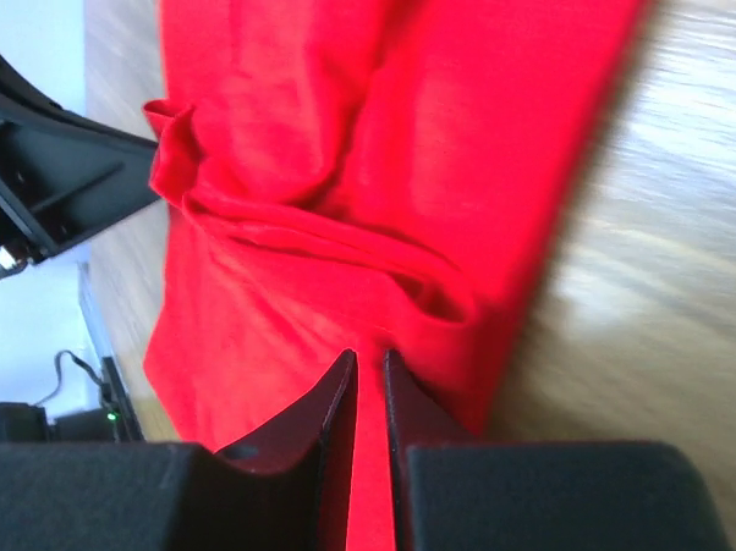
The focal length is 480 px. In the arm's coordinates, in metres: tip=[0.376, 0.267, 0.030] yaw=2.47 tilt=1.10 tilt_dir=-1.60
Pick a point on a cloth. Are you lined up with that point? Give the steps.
Cloth: at (364, 161)
Going straight down, the gripper lands at: (368, 359)
Error right in the picture ≈ 0.003 m
Error up in the picture ≈ 0.059 m
Picture right, in the arm's axes = (cos(yaw), sin(yaw)) = (cos(2.47), sin(2.47)) = (-0.783, 0.622)
Picture up, in the arm's axes = (-sin(yaw), cos(yaw)) = (-0.622, -0.783)
Move = error right · picture right + error up · picture up = 0.003 · (-0.783, 0.622) + 0.059 · (-0.622, -0.783) = (-0.039, -0.044) m
New position = tip + move = (0.376, 0.267) + (-0.039, -0.044) = (0.337, 0.223) m
Length of the move = √((-0.039)² + (-0.044)²) = 0.059 m
Lined up (within 0.02 m)? 0.059 ≥ 0.02, so no
